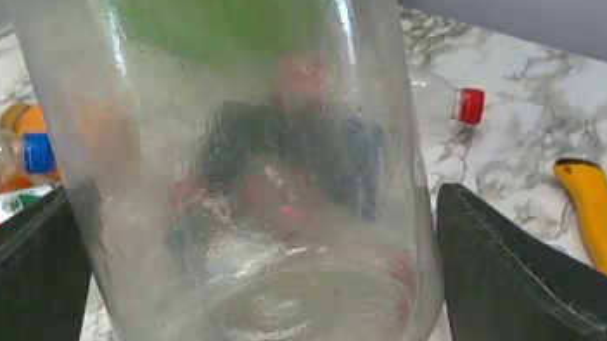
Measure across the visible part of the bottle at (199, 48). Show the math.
Actual size ≈ 6.7 cm
Edge pixels: (32, 77), (399, 14)
Size in pixels = √((399 - 32)² + (77 - 14)²) = 372 px
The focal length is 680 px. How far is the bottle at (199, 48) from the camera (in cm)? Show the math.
Distance = focal length · actual size / size in pixels = 680 · 6.7 / 372 = 12.2 cm
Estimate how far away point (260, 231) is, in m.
0.117
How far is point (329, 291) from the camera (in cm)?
12.1
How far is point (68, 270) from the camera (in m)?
0.127
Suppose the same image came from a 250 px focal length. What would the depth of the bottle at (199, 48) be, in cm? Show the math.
Distance = focal length · actual size / size in pixels = 250 · 6.7 / 372 = 4.5 cm
